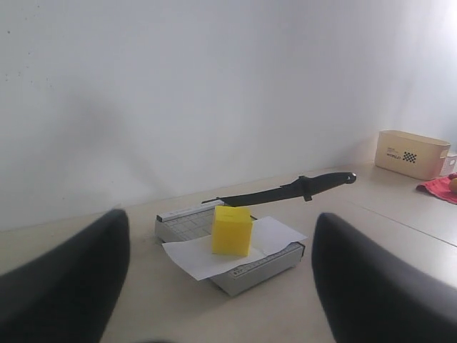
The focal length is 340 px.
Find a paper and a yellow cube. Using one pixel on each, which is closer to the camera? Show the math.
Paper: at (272, 236), depth ≈ 65.8 cm
Yellow cube: at (232, 221), depth ≈ 56.4 cm
Compare the depths: 56.4 < 65.8
Closer to the camera: yellow cube
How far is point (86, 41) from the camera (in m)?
0.613
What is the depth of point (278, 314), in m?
0.512
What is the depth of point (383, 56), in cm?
126.4
